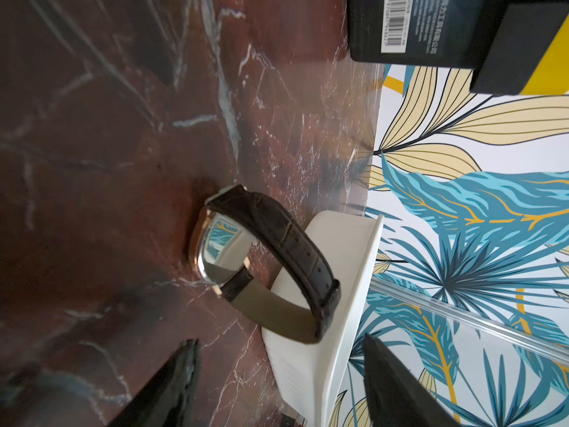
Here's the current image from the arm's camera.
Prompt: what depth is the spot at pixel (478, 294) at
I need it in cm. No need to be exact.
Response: 73 centimeters

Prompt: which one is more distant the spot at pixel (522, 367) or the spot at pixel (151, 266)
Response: the spot at pixel (522, 367)

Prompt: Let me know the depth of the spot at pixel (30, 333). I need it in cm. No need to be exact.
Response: 6 centimeters

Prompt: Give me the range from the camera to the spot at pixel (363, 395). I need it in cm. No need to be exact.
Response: 73 centimeters

